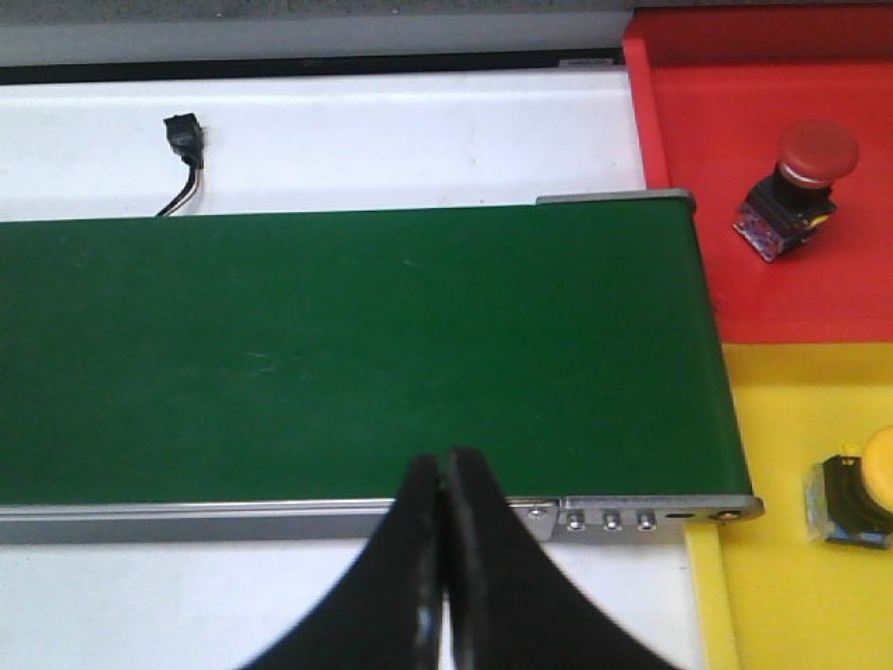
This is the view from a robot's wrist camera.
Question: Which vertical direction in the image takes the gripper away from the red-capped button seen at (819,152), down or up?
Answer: down

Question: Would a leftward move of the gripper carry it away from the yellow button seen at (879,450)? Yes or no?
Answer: yes

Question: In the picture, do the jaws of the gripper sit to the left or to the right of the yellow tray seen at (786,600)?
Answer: left

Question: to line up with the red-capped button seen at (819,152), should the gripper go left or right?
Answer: right

